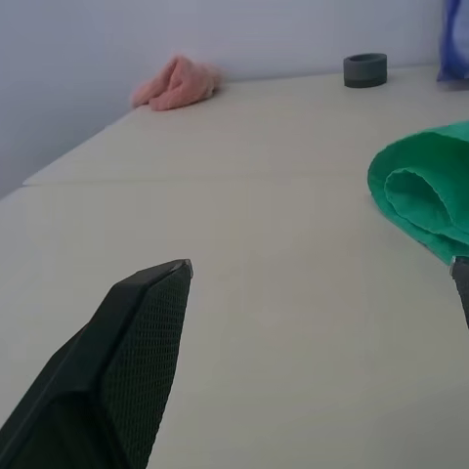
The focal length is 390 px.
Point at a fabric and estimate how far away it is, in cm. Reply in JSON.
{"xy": [185, 82], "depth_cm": 56.3}
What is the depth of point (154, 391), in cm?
7.5
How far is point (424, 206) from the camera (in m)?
0.249
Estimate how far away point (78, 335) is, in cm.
6.5
